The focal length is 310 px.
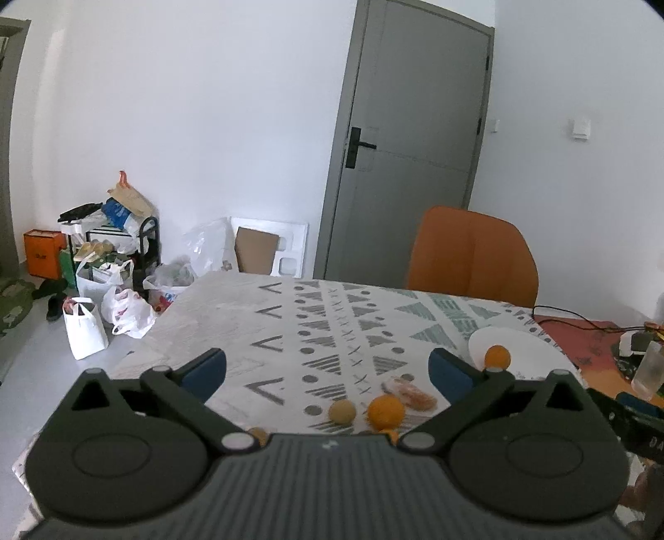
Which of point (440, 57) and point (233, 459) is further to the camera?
point (440, 57)

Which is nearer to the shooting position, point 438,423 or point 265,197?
point 438,423

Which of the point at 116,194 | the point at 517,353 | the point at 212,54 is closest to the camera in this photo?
the point at 517,353

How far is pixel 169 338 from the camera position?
0.364m

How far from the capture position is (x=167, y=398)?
7.3 cm

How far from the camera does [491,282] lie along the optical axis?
883 millimetres

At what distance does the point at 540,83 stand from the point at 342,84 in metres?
1.051

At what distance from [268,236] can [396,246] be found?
30.07 inches

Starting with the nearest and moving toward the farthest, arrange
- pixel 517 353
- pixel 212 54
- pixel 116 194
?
pixel 517 353
pixel 212 54
pixel 116 194

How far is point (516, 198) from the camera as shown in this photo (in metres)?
1.297

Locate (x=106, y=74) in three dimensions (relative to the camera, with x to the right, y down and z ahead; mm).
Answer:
(-1418, -1291, 1253)

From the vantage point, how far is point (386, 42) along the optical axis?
1.350 m

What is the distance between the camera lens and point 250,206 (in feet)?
5.567

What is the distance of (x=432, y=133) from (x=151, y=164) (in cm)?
166.4

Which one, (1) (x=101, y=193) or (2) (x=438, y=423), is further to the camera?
(1) (x=101, y=193)

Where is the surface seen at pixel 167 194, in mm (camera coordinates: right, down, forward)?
(-970, -497, 1622)

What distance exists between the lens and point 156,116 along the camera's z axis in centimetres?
143.0

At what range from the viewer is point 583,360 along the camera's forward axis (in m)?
0.453

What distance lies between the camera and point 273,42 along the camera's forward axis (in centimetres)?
132.8

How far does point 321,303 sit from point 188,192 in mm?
1478

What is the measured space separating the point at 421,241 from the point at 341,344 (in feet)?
1.613

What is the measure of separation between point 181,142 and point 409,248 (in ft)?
4.949

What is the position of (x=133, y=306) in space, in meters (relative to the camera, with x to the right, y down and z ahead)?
(-0.947, 0.138, 1.277)
